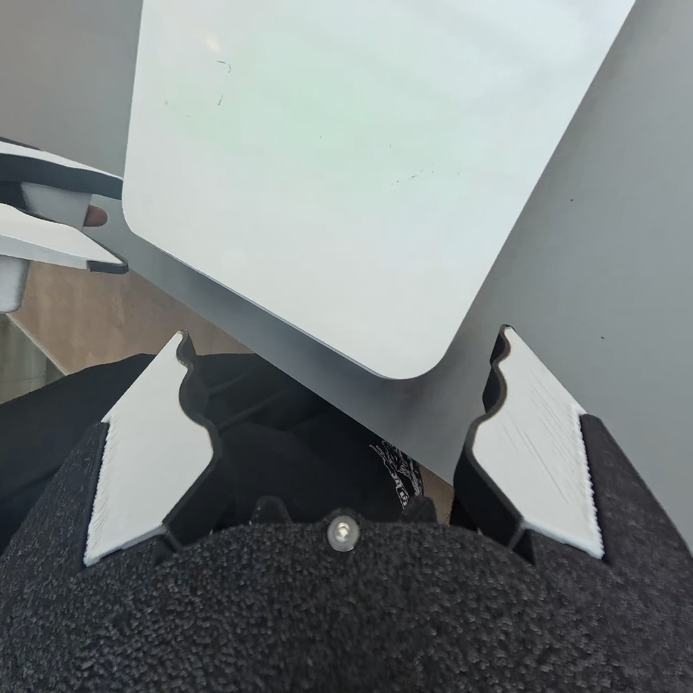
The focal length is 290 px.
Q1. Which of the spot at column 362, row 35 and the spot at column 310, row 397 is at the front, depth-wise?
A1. spot at column 362, row 35

